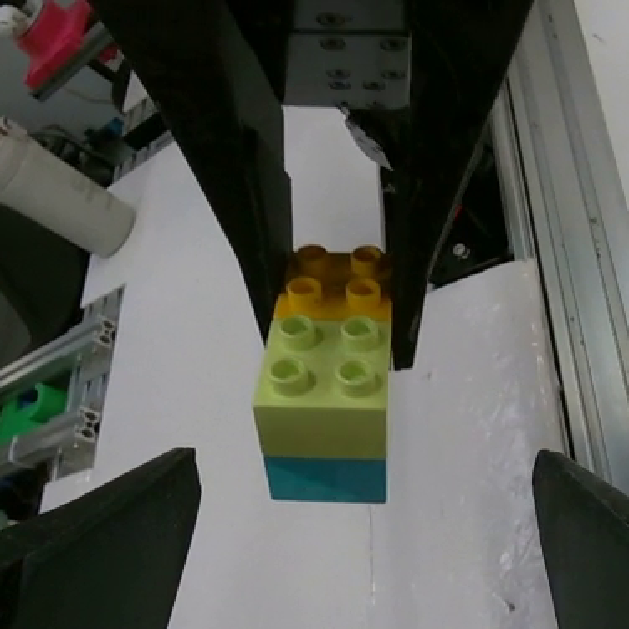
Q1. Is the pale green lego at x=320, y=402 offset to the left relative to the end effector?
A1. Yes

Q2. Going sideways, which direction moves the gripper away from the teal-blue brick at x=295, y=477: right or left?
A2. Right

